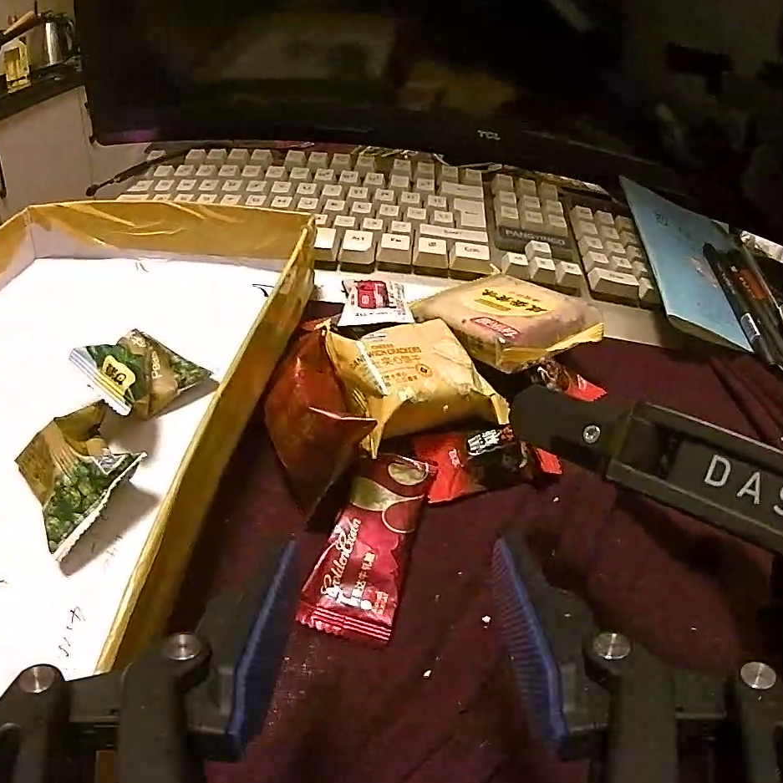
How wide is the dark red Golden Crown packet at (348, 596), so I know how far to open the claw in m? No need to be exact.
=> 0.03 meters
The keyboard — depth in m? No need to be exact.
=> 0.35 meters
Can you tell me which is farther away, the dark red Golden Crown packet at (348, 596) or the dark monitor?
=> the dark monitor
